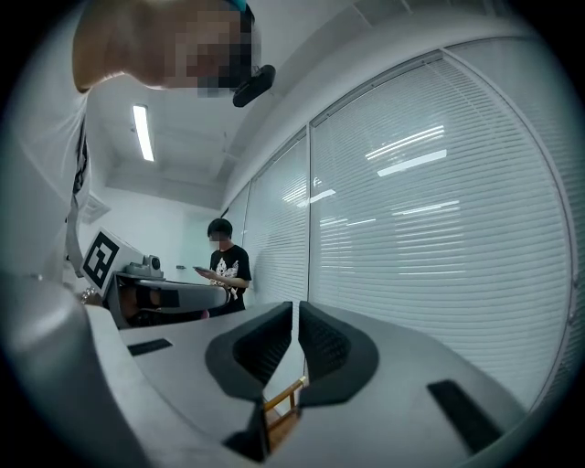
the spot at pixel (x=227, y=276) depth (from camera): 1062 mm.
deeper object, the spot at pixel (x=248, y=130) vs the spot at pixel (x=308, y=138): The spot at pixel (x=248, y=130).
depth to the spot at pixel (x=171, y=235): 2442 mm.
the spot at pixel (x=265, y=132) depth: 1704 mm.
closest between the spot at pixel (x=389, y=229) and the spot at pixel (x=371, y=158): The spot at pixel (x=389, y=229).
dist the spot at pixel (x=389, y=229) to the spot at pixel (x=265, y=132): 2051 mm.
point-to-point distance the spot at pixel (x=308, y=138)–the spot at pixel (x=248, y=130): 1851 mm.
